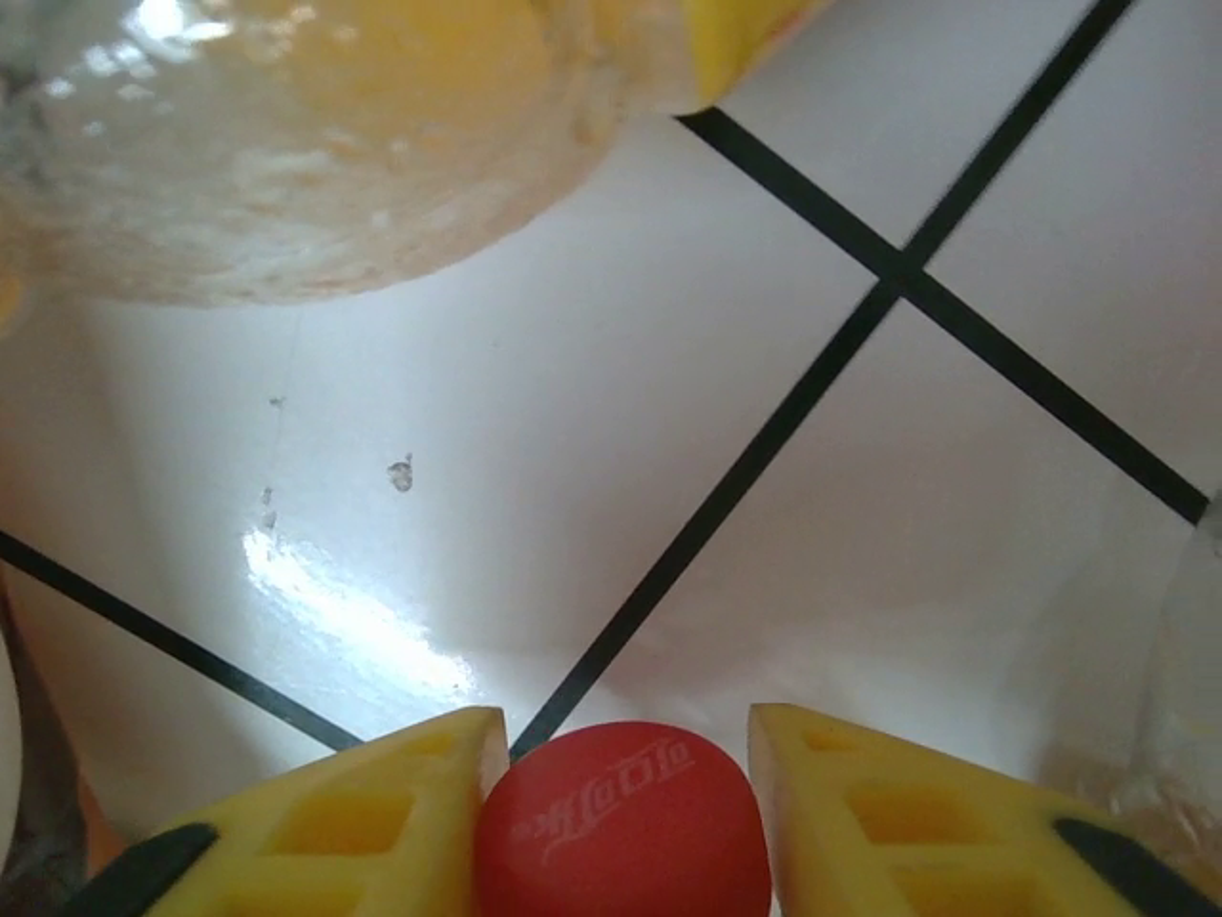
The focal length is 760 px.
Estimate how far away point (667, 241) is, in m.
0.092
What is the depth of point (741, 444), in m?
0.100
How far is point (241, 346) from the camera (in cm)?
9.6
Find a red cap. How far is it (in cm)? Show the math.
Location: (621, 831)
Edge pixels: (482, 819), (758, 819)
Size in the image = 758 − 482 = 276 px
Physical size ≈ 2.9 cm
Distance from the camera = focal length × physical size ÷ size in the image = 760 × 2.9 ÷ 276 = 8.0 cm
